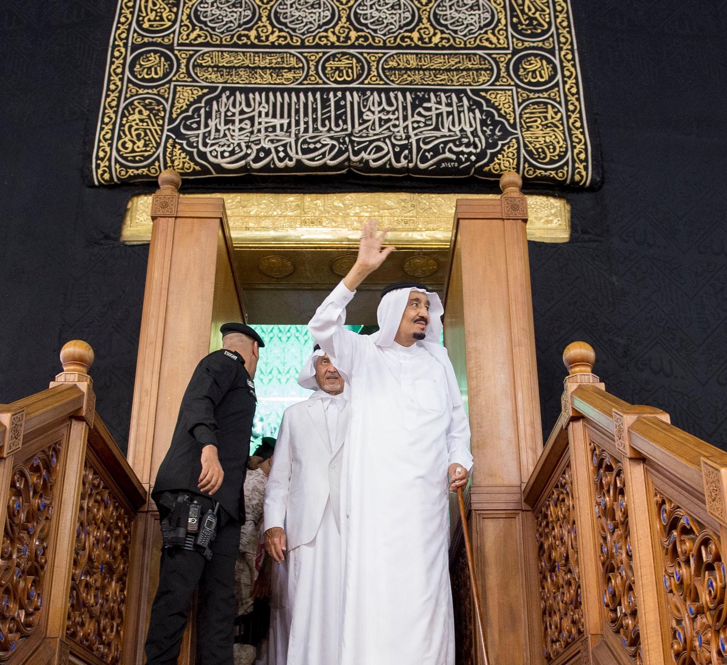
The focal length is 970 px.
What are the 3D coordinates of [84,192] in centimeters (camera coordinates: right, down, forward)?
(-152, -76, 527)

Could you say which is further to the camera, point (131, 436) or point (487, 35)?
point (487, 35)

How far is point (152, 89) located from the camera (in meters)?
5.49

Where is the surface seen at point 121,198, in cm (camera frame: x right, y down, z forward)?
(-132, -73, 527)

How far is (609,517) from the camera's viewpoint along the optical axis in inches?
102

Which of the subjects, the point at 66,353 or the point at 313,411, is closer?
the point at 66,353

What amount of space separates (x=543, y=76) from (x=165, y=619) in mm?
3794

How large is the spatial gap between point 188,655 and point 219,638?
27cm

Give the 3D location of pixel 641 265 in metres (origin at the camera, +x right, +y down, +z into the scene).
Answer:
(1.47, -0.35, 5.10)

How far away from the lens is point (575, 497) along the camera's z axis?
2863 mm

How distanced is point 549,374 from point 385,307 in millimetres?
1264

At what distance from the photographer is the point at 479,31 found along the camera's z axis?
570 cm

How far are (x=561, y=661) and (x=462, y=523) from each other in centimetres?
78

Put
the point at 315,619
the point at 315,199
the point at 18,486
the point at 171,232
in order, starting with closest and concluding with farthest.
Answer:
the point at 18,486, the point at 315,619, the point at 171,232, the point at 315,199

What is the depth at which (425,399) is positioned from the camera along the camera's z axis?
3757 millimetres

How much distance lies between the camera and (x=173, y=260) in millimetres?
4365

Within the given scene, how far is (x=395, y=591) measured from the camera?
3.36 metres

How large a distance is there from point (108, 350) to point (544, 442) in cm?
220

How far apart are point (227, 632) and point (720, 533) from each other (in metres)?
1.94

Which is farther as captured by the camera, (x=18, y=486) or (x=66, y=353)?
(x=66, y=353)

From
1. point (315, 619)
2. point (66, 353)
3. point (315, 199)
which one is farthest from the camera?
point (315, 199)

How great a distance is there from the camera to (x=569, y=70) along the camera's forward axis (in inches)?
221

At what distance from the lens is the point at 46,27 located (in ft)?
18.9
